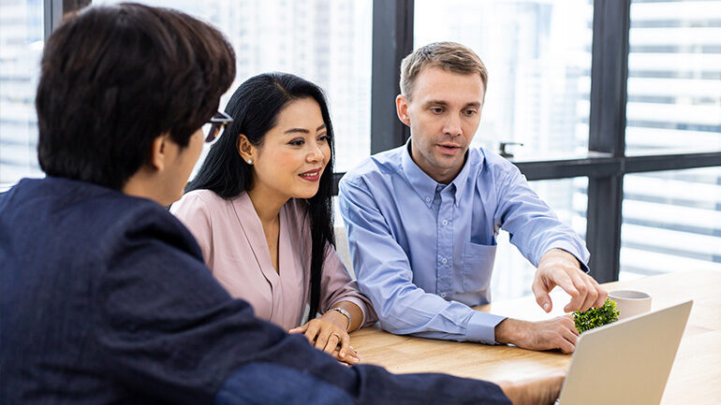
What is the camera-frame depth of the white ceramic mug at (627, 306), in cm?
168.7
